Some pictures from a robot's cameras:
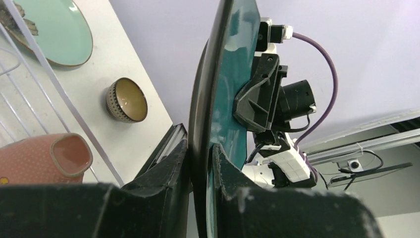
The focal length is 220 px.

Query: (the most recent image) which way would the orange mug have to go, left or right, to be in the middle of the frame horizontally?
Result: Right
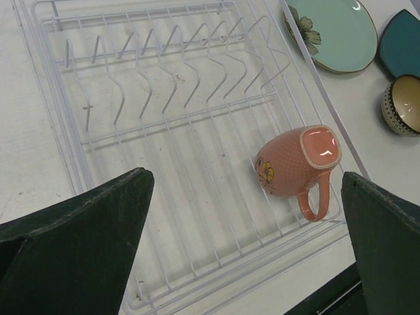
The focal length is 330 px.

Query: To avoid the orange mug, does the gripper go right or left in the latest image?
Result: Left
